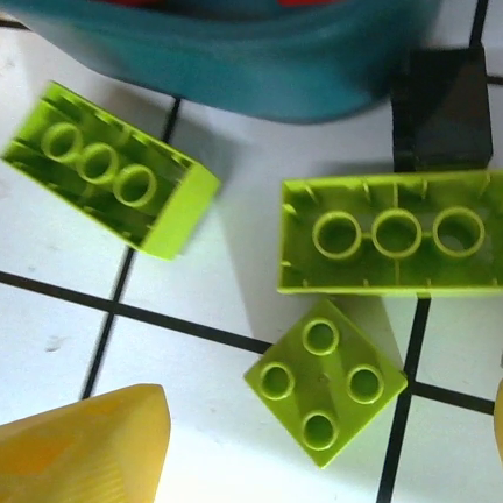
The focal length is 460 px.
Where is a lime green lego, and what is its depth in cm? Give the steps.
Pixel: (141, 189)
Endpoints: (30, 115), (195, 224)
Size in pixels = sqrt((195 - 30)^2 + (224 - 115)^2) = 198 px
Real size ≈ 6.6 cm
Distance from the camera = focal length * real size / size in pixels = 460 * 6.6 / 198 = 15.3 cm
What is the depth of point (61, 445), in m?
0.069
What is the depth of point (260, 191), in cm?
15.4
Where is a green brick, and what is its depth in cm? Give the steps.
Pixel: (431, 233)
Endpoints: (398, 173), (403, 292)
Size in pixels = sqrt((403 - 398)^2 + (292 - 173)^2) = 119 px
Real size ≈ 3.2 cm
Distance from the camera = focal length * real size / size in pixels = 460 * 3.2 / 119 = 12.4 cm
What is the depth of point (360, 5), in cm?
8.7
